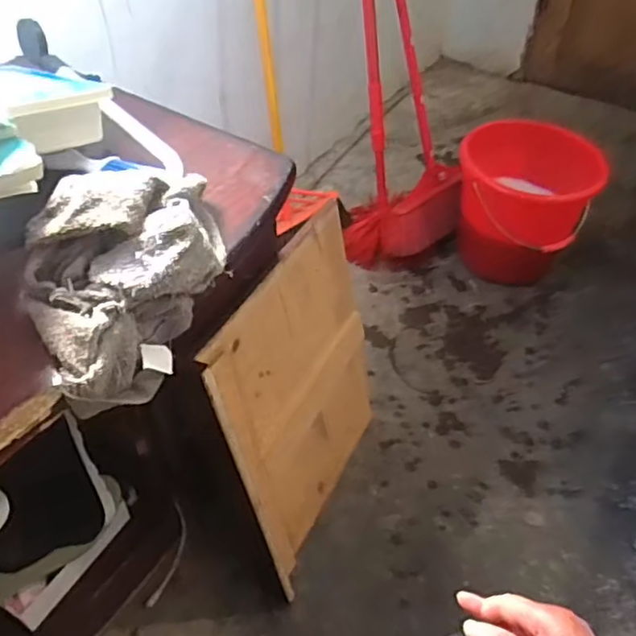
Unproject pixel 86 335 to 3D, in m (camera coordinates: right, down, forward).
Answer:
(-0.170, 0.013, 0.449)

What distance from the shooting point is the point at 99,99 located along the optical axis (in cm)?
60.4

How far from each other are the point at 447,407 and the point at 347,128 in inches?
36.04

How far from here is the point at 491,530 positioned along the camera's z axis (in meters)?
1.005

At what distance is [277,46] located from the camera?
1.351 meters

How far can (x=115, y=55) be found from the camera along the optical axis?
3.302 feet

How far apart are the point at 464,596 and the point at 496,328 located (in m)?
0.920

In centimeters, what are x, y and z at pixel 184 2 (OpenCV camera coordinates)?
(-24.4, -57.9, 112.1)

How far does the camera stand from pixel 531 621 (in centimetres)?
42.1

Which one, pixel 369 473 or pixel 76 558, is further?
pixel 369 473

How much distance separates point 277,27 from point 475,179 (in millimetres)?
540

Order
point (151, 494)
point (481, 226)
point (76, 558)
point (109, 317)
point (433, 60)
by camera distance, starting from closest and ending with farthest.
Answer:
1. point (109, 317)
2. point (76, 558)
3. point (151, 494)
4. point (481, 226)
5. point (433, 60)

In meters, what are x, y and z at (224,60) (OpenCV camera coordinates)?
(-0.186, -0.509, 1.212)

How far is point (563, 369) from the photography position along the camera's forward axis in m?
1.256

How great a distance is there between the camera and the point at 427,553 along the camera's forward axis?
1010mm

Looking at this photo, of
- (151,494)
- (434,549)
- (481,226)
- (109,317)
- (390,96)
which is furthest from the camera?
(390,96)

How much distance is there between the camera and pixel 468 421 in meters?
1.162

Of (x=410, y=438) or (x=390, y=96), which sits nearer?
(x=410, y=438)

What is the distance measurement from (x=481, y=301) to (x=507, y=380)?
0.813ft

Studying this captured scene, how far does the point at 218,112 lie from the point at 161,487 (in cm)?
77.6

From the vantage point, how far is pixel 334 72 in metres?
1.558

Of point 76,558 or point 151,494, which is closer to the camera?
point 76,558

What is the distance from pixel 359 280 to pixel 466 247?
257mm
